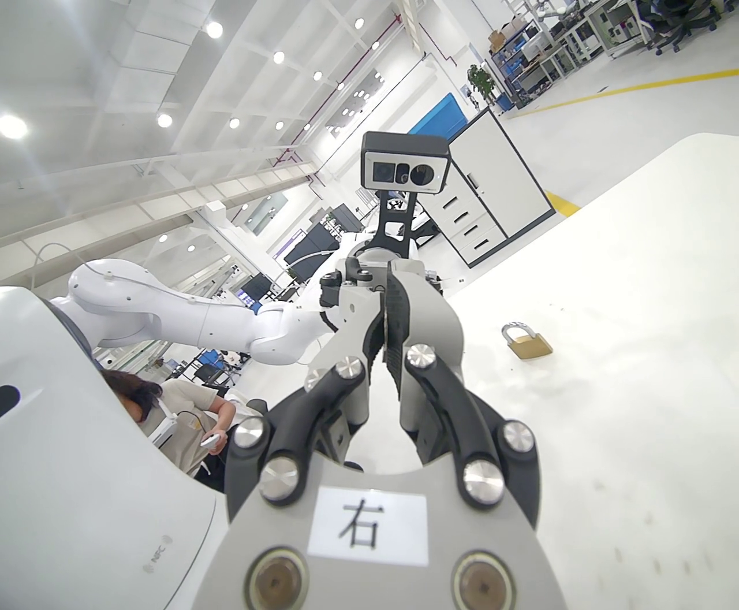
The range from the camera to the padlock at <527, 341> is 35.7 centimeters.
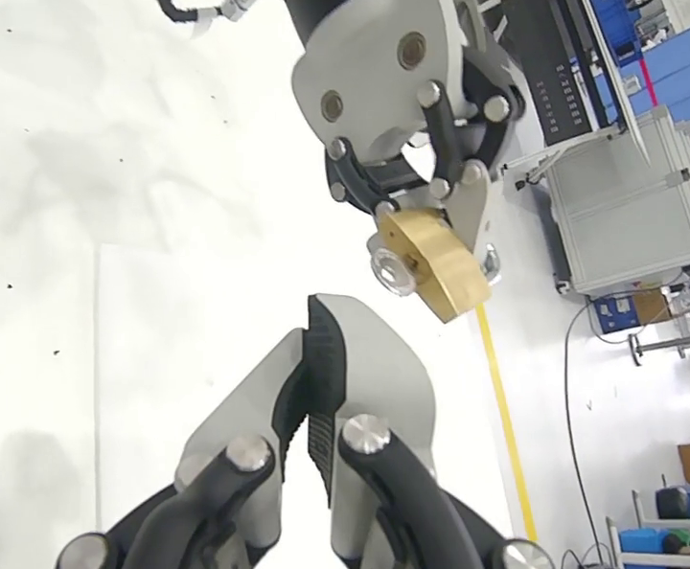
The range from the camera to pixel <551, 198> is 319.1 centimeters.
